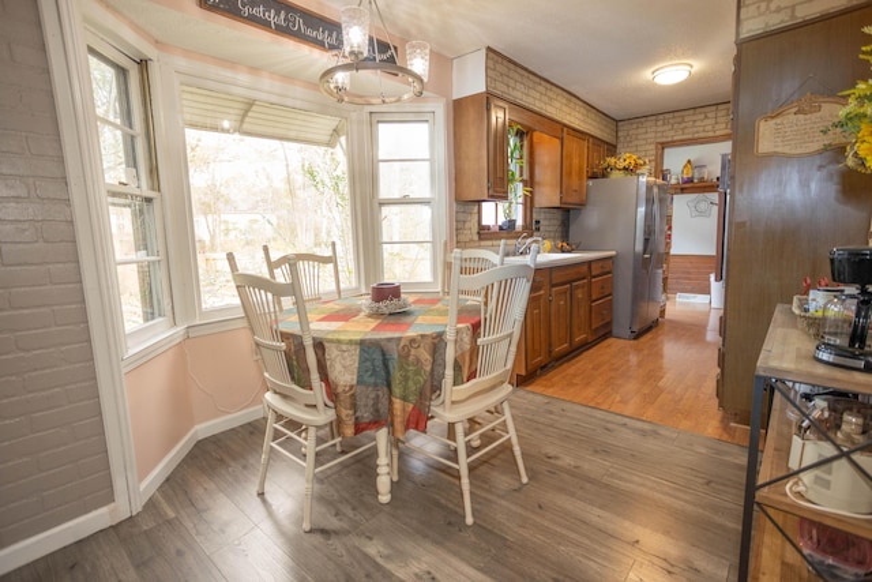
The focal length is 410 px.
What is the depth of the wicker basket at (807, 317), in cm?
135.7
